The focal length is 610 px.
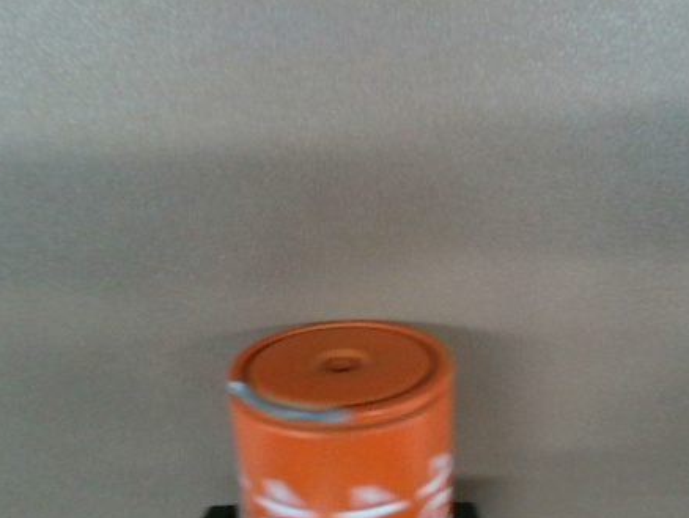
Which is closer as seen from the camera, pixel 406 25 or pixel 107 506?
pixel 406 25

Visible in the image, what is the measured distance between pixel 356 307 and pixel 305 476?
0.043 meters

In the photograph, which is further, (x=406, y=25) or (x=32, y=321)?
(x=32, y=321)

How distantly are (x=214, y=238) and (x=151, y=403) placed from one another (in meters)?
0.047

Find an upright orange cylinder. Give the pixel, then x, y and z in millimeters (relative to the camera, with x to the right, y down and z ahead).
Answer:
(343,485), at (0, 42, 111)

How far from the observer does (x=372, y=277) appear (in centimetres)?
14.0

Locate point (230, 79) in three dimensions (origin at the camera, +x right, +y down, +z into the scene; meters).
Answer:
(-0.023, -0.037, 0.131)

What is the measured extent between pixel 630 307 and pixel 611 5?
0.065m

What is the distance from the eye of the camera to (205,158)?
13.6 cm

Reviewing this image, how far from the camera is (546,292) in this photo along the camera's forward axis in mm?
137

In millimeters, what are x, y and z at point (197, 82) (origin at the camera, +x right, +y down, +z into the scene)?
(-30, -36, 132)

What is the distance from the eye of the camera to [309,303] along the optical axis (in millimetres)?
143

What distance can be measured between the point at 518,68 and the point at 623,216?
4.0 centimetres

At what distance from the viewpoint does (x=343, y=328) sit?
141mm

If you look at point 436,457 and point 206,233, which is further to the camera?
point 206,233

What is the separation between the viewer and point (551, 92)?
12.6cm

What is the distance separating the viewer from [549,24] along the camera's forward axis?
0.123 meters

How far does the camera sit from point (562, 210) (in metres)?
0.132
